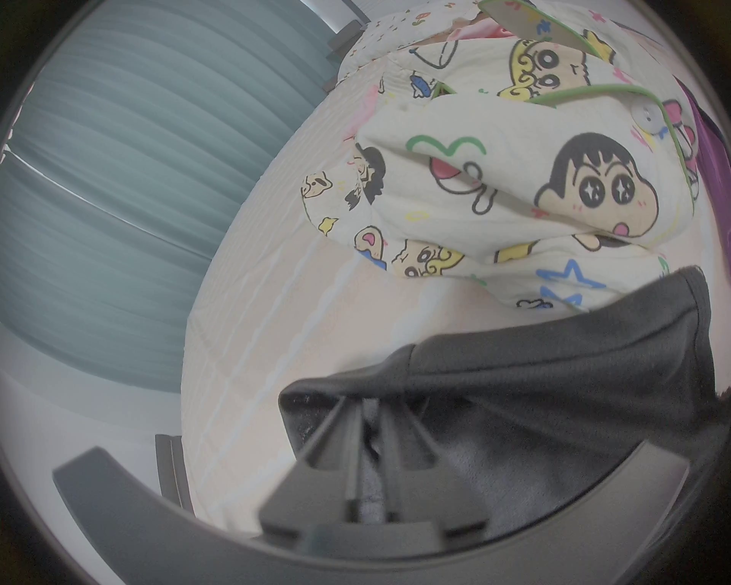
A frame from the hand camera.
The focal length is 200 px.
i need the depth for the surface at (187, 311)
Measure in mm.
1210 mm
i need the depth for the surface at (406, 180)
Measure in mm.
87 mm
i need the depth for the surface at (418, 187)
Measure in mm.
84 mm
